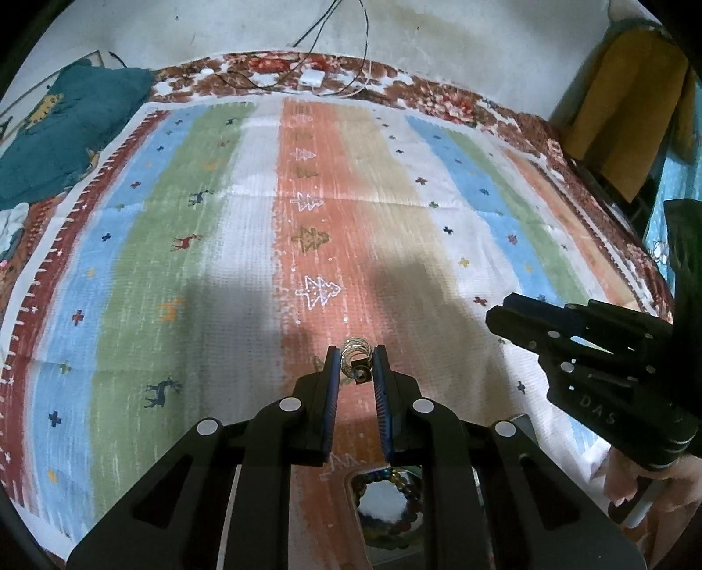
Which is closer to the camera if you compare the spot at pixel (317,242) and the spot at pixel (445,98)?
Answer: The spot at pixel (317,242)
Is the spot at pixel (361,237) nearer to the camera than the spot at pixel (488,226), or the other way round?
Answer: The spot at pixel (361,237)
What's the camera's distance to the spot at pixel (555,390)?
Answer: 3.5 in
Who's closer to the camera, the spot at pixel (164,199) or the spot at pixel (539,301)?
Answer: The spot at pixel (539,301)
